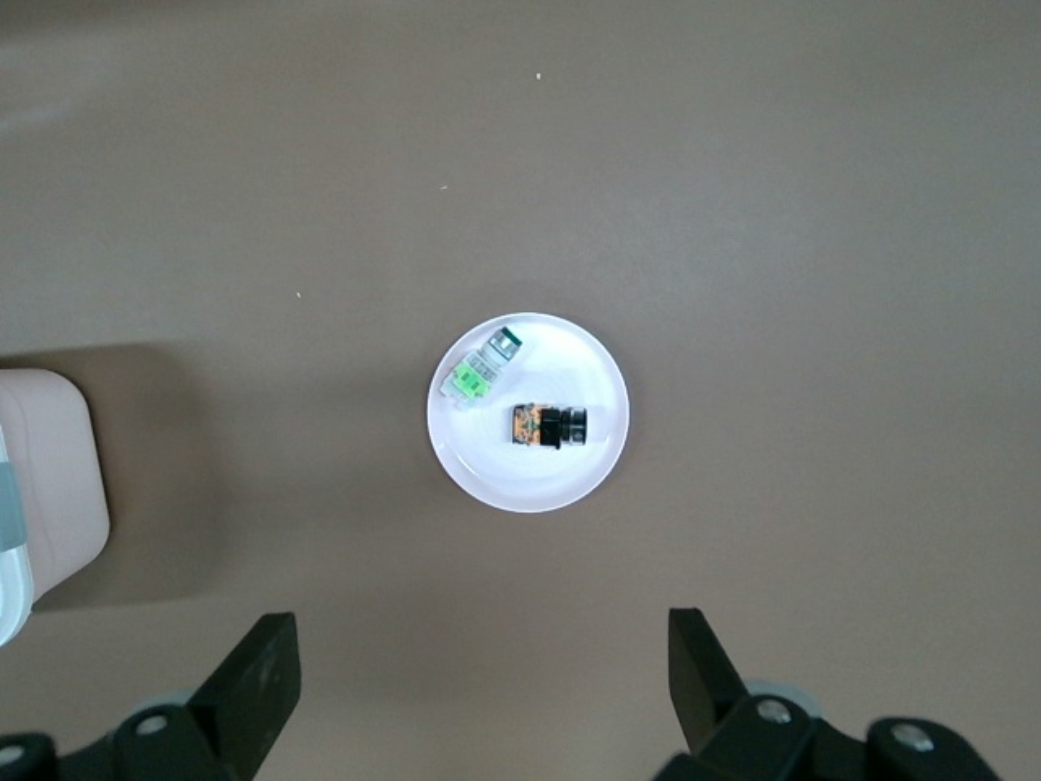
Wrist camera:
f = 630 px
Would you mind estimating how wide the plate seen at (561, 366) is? Probably around 18.5 centimetres.
